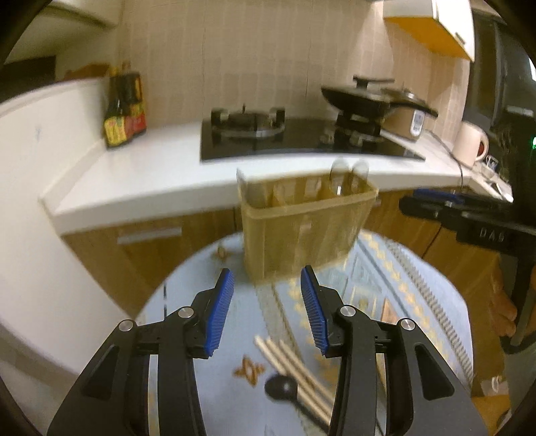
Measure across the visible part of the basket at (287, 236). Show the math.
Real span: about 14.0 cm
Opposite edges: (305, 175), (316, 267)
Span in pixels = sqrt((316 - 305)^2 + (267 - 175)^2) = 93 px
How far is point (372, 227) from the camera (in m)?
0.555
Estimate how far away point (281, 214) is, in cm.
21.6
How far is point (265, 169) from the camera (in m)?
0.357
